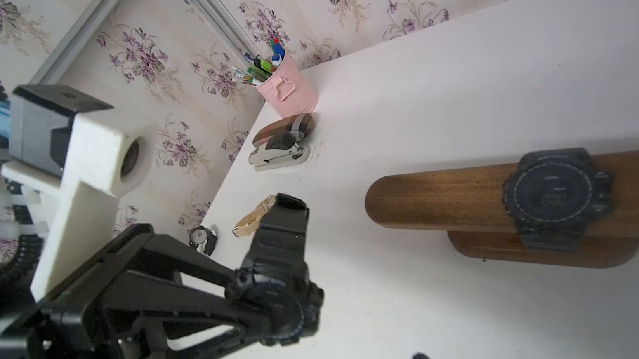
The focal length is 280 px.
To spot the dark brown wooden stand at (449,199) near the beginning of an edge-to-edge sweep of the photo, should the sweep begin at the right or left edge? right
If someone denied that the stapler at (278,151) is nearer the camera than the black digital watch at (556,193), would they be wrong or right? right
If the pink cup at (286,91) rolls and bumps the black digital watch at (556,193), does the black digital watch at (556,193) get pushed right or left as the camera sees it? right
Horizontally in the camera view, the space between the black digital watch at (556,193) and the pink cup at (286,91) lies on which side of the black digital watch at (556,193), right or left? left
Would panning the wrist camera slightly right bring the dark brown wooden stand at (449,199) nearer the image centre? yes
